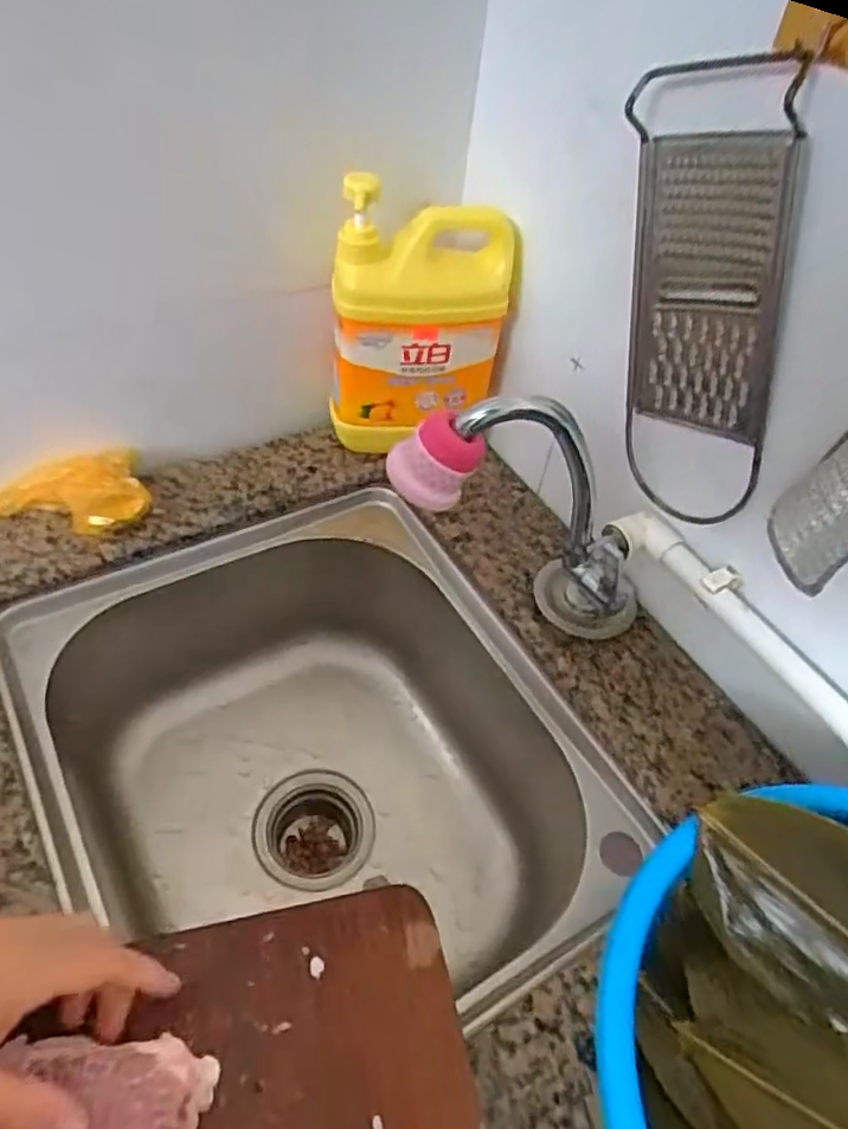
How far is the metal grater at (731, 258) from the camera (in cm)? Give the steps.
Edge pixels: (722, 57), (684, 523)
Physical span ≈ 30.2 cm
Span in pixels = √((722 - 684)² + (523 - 57)²) = 468 px
Focal length ≈ 730 px
Depth = focal length × physical span / span in pixels = 730 × 30.2 / 468 = 47.1 cm
